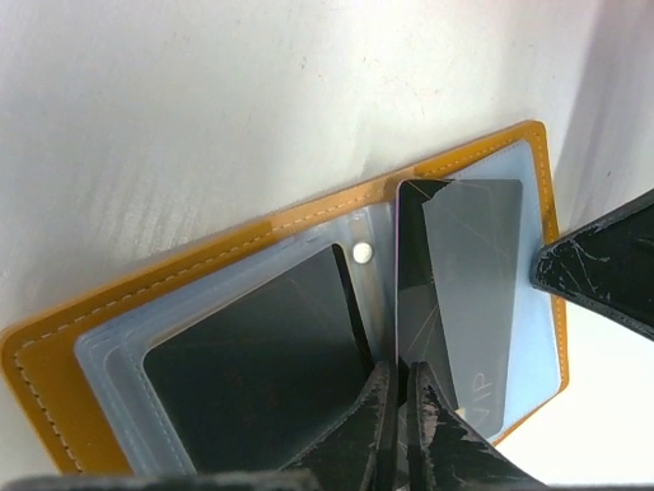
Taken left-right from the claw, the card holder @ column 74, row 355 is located 6.3 cm left.
